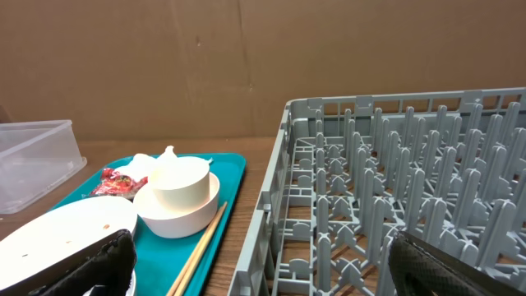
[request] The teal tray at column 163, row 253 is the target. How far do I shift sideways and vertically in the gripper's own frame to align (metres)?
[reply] Shift 0.124 metres left and 0.190 metres down.
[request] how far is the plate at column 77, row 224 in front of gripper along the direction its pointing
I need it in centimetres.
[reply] About 23.6 centimetres.
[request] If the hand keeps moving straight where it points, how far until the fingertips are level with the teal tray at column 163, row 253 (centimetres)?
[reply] 17.5 centimetres from the fingertips.
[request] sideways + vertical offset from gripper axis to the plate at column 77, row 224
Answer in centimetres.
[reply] It's 27.4 centimetres left and 19.8 centimetres down in the gripper's frame.
